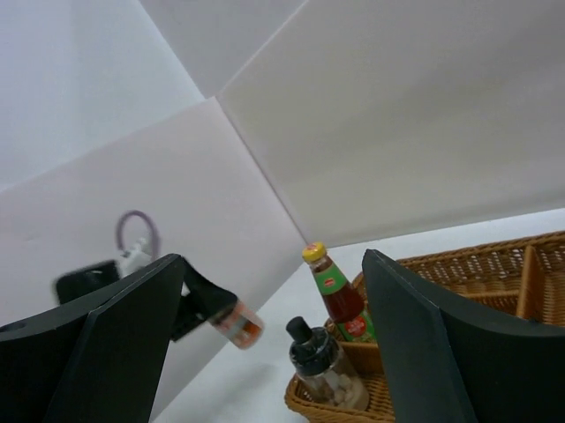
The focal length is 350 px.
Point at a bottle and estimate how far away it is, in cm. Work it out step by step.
Pixel: (344, 303)
Endpoints: (316, 242), (361, 341)
Apparent size = √((361 − 316)² + (341 − 242)²) = 109 px
Physical size ≈ 14.8 cm
Distance = focal length × physical size ÷ apparent size = 350 × 14.8 ÷ 109 = 47.5 cm
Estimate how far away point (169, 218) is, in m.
0.870
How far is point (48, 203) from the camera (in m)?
0.720
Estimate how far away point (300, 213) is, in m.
1.066
